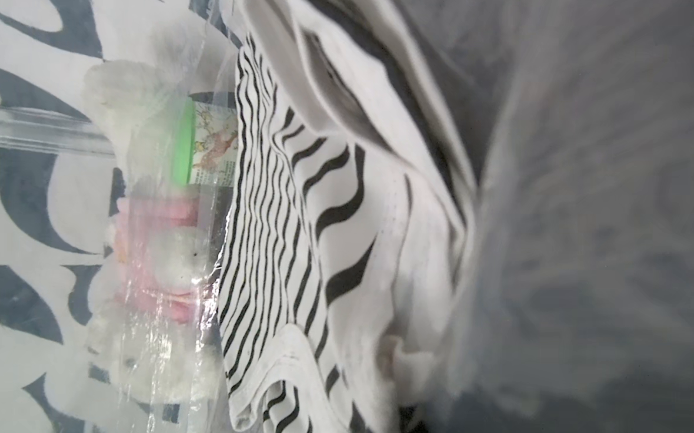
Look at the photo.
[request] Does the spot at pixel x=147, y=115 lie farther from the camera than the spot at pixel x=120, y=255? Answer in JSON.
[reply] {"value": false}
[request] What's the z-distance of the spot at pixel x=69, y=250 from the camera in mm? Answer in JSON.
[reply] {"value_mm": 528}
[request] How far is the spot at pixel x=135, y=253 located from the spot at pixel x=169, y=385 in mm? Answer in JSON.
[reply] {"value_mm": 120}
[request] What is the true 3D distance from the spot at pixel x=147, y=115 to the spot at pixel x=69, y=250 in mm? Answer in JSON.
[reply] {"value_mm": 264}
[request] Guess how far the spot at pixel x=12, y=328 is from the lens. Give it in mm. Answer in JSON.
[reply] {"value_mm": 497}
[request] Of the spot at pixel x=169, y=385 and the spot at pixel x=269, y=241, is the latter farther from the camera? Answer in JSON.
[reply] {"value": false}
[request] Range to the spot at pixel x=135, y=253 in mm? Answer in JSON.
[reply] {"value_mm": 386}
